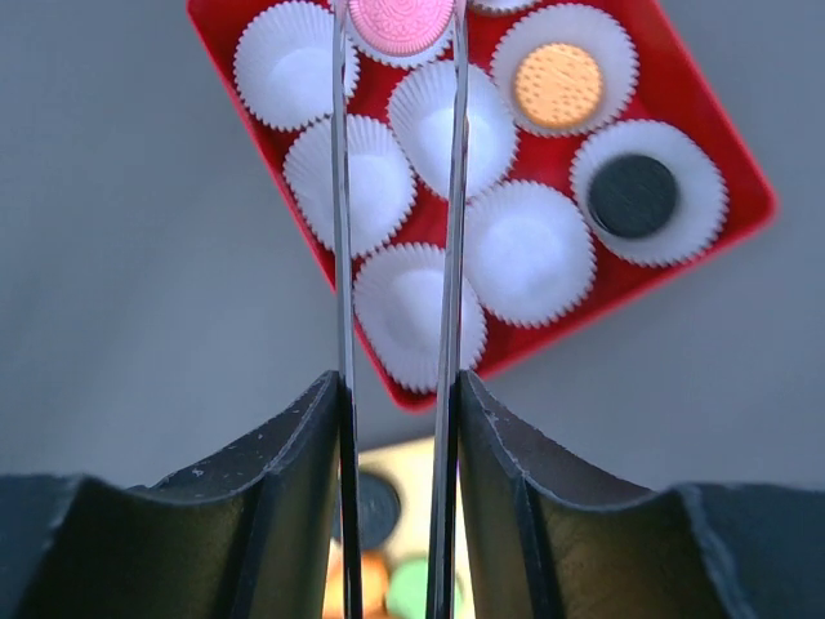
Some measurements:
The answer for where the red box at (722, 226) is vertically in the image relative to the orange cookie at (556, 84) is down.
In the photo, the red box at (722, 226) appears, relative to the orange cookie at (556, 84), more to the right.
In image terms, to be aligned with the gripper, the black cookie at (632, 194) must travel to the left.
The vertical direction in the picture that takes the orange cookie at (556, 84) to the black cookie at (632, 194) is down.
